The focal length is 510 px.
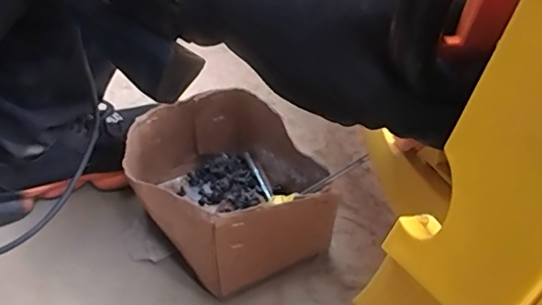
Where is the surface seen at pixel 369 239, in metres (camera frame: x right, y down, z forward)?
(0.105, 0.093, 0.542)

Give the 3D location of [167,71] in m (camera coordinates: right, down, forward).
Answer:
(-0.051, -0.040, 0.254)

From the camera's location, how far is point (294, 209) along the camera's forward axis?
44.7cm

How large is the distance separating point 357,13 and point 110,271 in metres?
0.407

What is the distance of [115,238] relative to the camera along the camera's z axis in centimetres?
54.5

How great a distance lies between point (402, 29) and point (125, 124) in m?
0.451

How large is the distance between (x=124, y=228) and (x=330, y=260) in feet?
0.736

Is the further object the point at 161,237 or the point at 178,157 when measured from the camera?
the point at 178,157

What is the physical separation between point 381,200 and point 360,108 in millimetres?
395

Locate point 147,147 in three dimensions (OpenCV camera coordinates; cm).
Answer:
(-13.6, -0.6, 56.3)

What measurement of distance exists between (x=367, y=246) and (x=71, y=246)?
312 millimetres

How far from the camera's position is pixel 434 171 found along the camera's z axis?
0.250m

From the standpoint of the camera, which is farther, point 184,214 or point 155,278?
point 155,278

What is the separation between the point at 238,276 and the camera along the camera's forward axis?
47.1 cm

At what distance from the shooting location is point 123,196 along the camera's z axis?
590mm

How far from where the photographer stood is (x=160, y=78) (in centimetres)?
25.6

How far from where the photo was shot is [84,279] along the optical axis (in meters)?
0.507

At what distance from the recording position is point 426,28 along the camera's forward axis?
0.606 ft

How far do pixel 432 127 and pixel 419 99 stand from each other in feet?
0.048

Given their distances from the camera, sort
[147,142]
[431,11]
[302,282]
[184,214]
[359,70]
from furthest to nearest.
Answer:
[147,142] > [302,282] > [184,214] > [359,70] > [431,11]

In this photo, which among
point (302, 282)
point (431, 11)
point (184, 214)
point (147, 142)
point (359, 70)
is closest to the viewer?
point (431, 11)

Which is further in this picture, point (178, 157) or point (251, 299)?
point (178, 157)

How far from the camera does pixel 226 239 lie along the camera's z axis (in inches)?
17.24
